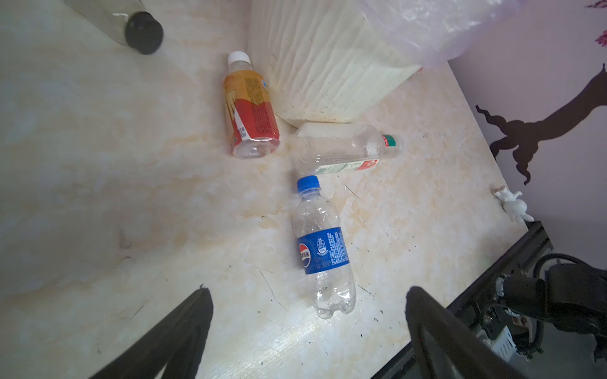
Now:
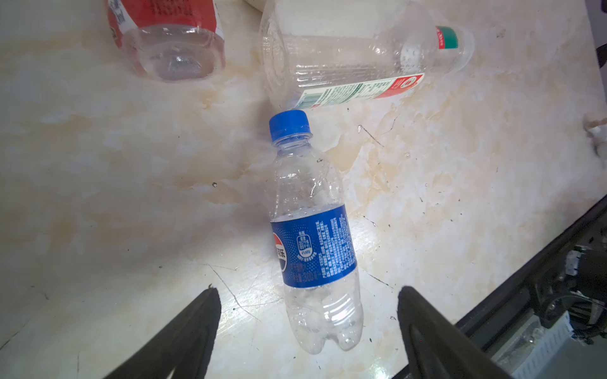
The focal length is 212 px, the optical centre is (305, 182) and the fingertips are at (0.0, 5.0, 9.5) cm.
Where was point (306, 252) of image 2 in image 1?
[322, 250]
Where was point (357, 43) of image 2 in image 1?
[343, 142]
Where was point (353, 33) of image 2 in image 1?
[341, 138]
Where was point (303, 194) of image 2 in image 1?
[318, 219]
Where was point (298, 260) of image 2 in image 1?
[318, 255]
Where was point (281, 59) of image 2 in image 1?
[305, 149]
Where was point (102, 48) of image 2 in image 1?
[212, 141]
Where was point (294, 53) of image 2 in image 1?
[314, 147]
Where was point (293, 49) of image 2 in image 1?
[314, 144]
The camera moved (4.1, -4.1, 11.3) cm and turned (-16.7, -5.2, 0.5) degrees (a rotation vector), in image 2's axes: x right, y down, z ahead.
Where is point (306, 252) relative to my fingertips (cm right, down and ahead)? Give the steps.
In image 1: (322, 250)
Lens distortion: small
Corrected for the turn = (322, 250) rotated by (16.7, 5.2, -0.5) degrees = (341, 186)
Disparity in y = 186 − 252 = -66 px
Pixels from centre = 186 − 182 = 4 px
Depth = (focal length × move down − pixels from centre × move ahead) ÷ disparity = (212 × (-4.1) − 4 × 11.3) ÷ (-66) = (-869.2 − 45.2) ÷ (-66) = -914.4 ÷ (-66) = 13.9 cm
Right of the camera ≈ 0.0 cm
Down from the camera ≈ 4.2 cm
From the fingertips = (right, down, depth) − fingertips = (0.0, 4.2, 13.9) − (0.0, 5.0, 9.5) = (0.0, -0.8, 4.4) cm
Between the fingers? no
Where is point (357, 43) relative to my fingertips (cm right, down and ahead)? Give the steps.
In image 1: (343, 142)
Lens distortion: small, but non-square pixels can throw off triangulation
Depth by eye ≈ 14.8 cm
Right of the camera ≈ 3.6 cm
Down from the camera ≈ -9.1 cm
From the fingertips = (right, down, depth) − fingertips = (3.6, -9.1, 14.8) − (0.0, 5.0, 9.5) = (3.6, -14.1, 5.3) cm
Between the fingers? no
